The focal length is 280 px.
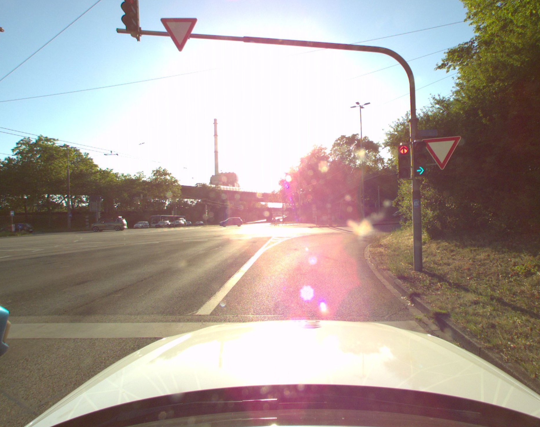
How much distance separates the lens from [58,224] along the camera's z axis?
69.9 m

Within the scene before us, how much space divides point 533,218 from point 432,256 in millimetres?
2439

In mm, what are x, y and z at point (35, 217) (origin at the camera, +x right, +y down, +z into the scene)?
(-60459, 1022, 79111)

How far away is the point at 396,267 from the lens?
6176mm

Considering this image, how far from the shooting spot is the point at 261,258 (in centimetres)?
1005

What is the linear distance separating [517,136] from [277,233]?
17948 millimetres

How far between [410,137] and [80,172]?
225 ft

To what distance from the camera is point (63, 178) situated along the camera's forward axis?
58028 mm

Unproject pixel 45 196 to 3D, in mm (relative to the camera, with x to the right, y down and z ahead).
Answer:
(-44336, -3411, 60600)

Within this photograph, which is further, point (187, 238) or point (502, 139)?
point (187, 238)

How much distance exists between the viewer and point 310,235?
64.8 feet

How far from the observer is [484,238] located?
7.49 meters

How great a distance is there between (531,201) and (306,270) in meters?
5.53

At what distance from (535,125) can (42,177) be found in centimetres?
7094

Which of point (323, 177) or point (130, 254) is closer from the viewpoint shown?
point (130, 254)

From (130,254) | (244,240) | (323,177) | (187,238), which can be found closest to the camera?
(130,254)

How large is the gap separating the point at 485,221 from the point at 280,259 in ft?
20.5

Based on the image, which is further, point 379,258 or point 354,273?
point 379,258

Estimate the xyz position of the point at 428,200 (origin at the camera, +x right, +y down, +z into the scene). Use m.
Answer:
(5.94, -0.49, 10.06)

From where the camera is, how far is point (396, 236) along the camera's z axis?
46.6ft

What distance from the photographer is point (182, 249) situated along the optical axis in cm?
1392

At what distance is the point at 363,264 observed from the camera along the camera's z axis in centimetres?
836

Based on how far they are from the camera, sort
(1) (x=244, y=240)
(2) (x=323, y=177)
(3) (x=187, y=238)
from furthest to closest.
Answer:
(2) (x=323, y=177)
(3) (x=187, y=238)
(1) (x=244, y=240)
